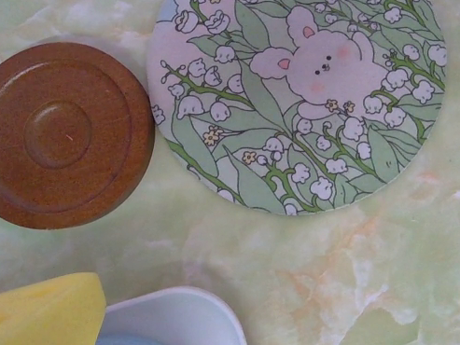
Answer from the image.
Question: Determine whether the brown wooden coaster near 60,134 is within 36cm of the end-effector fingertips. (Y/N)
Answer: Y.

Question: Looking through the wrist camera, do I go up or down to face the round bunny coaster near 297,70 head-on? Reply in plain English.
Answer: Direction: up.

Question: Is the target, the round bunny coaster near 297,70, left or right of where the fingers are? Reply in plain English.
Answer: My answer: right.

